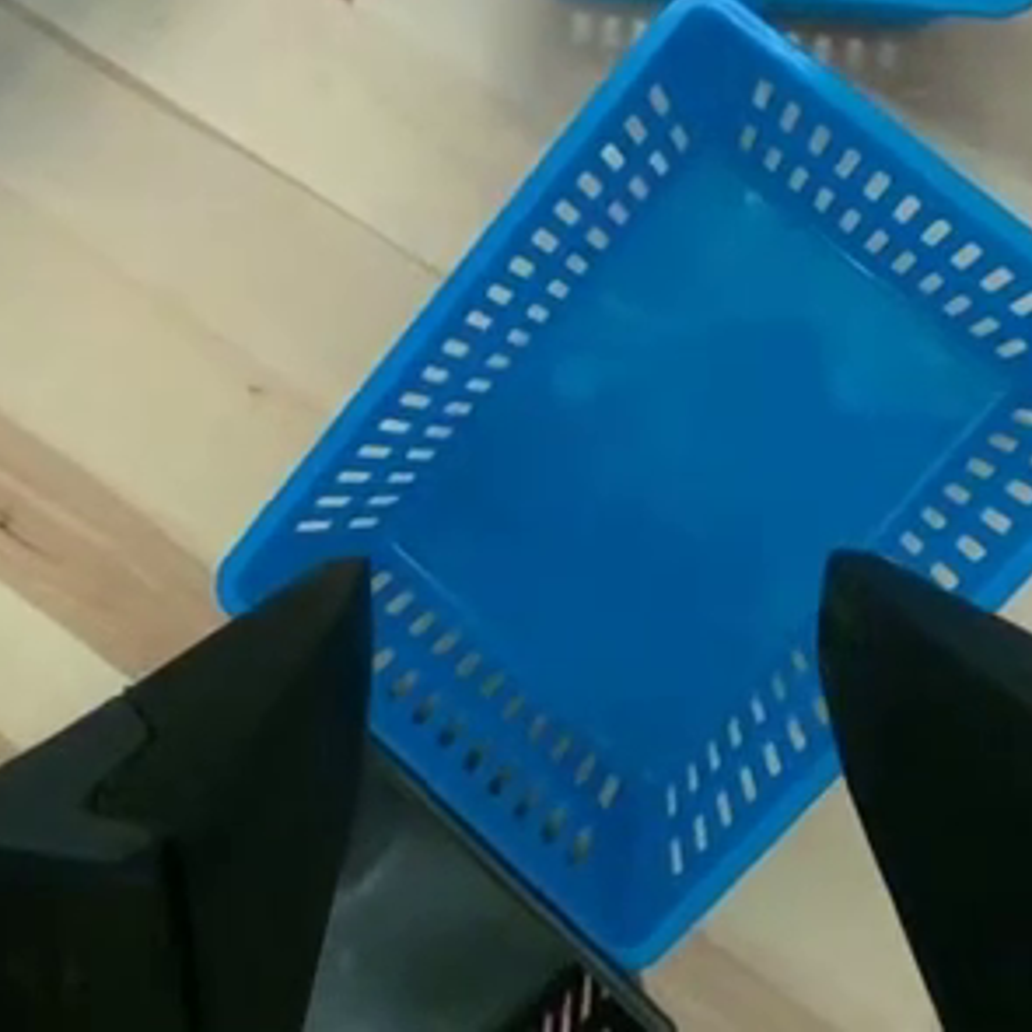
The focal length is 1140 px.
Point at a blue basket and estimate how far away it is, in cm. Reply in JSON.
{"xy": [711, 456], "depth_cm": 26.5}
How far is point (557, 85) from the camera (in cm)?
27.1
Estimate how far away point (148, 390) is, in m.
0.296
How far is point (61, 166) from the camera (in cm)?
30.0
